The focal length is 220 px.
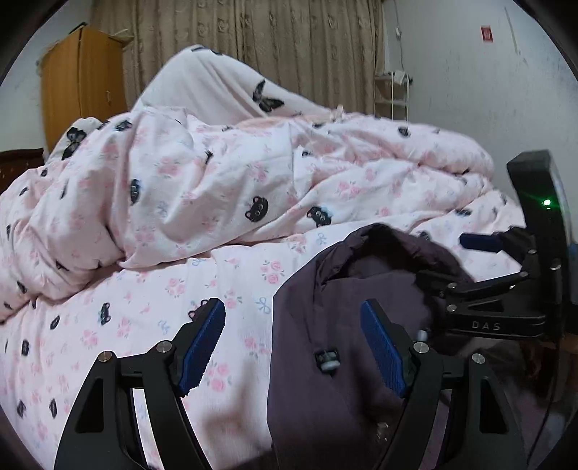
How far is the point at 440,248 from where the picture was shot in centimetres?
18.9

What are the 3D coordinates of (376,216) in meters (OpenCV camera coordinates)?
(0.122, -0.040, 0.292)

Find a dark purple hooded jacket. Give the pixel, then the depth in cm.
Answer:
[347, 379], 13.6 cm

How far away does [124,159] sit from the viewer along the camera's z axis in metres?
0.213

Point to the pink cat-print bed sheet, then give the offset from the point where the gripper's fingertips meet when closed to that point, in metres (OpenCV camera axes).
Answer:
(126, 325), offset (-0.201, 0.064, 0.075)

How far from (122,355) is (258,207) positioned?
0.247 metres

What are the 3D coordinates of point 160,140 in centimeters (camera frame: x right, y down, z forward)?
(-17.2, -13.8, 23.4)

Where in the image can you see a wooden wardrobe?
(79, 79)

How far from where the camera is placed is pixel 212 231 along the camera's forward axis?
0.256 meters

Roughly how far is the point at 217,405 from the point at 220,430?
0.077 ft

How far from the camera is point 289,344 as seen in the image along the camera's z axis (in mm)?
149

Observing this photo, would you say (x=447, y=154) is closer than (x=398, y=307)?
No

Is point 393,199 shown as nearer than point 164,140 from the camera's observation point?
No

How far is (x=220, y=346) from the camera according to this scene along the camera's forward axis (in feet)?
0.616

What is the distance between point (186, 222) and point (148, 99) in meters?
0.679

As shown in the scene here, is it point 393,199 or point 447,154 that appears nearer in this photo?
point 393,199

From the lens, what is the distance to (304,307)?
0.591ft

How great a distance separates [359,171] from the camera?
0.979ft

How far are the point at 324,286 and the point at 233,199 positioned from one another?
0.146 m

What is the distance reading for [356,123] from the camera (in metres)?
0.407

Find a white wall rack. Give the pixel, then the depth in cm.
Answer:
[391, 94], 143.2 cm

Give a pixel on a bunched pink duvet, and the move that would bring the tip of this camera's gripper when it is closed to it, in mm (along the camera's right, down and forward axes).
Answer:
(224, 180), offset (-74, -108, 110)
